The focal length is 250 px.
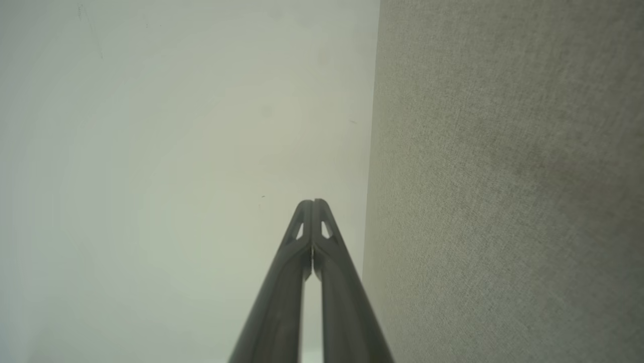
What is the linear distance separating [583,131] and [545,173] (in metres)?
0.026

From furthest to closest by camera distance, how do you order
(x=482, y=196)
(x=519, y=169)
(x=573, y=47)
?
(x=482, y=196) > (x=519, y=169) > (x=573, y=47)

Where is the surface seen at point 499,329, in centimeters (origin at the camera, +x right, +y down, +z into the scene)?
(11.8, 8.6, 16.0)

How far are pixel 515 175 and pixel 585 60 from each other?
62mm

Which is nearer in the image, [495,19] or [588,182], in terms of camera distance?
[588,182]

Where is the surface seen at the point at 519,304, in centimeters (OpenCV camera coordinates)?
(11.8, 6.2, 14.4)

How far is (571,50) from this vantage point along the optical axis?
103mm

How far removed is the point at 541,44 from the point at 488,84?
0.119ft

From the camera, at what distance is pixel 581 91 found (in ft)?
0.334

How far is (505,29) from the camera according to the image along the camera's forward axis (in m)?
0.135

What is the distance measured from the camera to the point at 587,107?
0.100 m

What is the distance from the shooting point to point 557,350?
12.3 cm

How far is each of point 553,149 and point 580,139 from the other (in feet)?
0.041

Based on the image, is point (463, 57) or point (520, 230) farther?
point (463, 57)

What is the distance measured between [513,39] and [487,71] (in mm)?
23

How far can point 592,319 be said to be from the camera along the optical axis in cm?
10.6

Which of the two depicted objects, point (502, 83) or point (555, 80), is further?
point (502, 83)

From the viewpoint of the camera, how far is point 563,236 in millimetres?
117

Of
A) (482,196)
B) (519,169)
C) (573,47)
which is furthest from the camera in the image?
(482,196)

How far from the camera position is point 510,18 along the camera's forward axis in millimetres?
131

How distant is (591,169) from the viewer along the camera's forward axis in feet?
0.335

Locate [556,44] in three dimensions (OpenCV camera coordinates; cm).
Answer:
(10.9, -7.3, 10.9)
